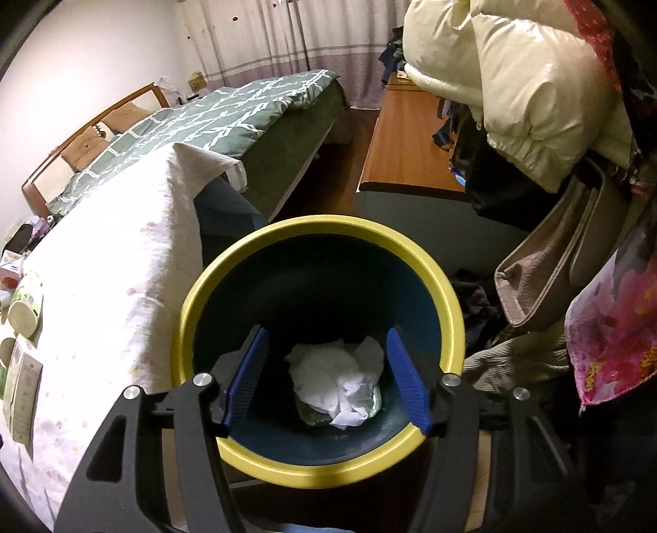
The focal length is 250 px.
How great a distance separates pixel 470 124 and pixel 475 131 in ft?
0.058

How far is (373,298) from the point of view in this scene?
0.282 metres

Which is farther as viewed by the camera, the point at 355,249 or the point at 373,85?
the point at 373,85

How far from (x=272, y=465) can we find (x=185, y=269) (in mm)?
209

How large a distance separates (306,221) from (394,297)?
119mm

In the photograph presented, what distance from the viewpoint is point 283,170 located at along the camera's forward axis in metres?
1.073

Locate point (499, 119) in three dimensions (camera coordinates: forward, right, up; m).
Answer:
(0.132, 0.132, 0.113)

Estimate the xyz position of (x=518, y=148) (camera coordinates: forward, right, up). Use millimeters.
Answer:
(133, 147, 92)

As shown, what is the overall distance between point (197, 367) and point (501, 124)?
0.317 metres

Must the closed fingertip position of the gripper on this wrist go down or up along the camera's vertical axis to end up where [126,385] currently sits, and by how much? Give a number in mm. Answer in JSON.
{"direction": "down", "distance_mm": 40}

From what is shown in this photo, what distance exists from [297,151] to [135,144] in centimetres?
142.6

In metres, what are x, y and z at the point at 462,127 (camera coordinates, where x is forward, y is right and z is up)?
(0.382, 0.266, 0.276)

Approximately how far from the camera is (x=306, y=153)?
1.264 m

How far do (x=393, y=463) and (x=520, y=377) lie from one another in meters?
0.247

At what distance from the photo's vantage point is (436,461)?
4.4 cm

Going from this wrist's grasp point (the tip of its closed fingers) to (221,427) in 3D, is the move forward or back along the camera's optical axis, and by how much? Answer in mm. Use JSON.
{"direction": "back", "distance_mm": 69}

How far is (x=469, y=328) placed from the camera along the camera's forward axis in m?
0.526

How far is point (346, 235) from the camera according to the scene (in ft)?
0.814

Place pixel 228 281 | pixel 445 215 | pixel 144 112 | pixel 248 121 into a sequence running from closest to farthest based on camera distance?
pixel 228 281, pixel 445 215, pixel 248 121, pixel 144 112

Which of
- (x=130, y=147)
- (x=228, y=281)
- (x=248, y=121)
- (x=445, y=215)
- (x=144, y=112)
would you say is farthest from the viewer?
(x=144, y=112)

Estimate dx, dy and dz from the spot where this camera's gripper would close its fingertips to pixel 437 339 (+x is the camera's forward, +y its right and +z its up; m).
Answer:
(0.050, 0.086, -0.019)

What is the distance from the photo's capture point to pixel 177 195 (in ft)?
0.920

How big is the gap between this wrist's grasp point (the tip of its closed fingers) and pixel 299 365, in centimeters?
22.7

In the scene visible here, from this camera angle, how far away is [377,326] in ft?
1.030

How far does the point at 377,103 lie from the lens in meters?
2.275

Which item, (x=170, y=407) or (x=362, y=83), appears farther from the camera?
(x=362, y=83)

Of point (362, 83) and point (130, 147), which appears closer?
point (130, 147)
